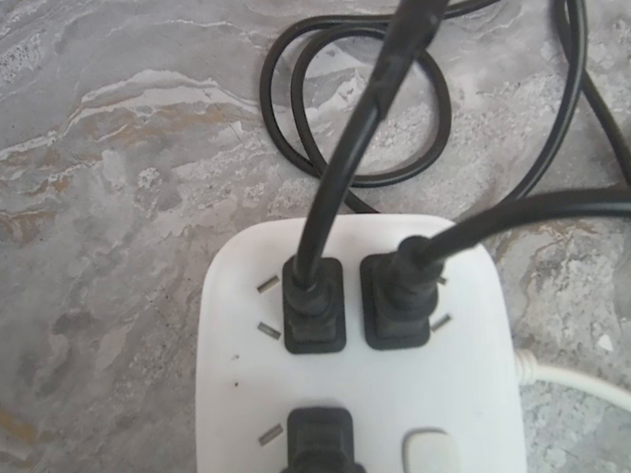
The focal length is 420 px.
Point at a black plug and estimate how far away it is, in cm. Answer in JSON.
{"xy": [314, 307], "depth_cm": 10.3}
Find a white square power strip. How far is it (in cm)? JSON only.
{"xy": [431, 401], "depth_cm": 11.4}
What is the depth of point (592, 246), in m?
0.165
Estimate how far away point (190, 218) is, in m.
0.163
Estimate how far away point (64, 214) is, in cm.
16.2
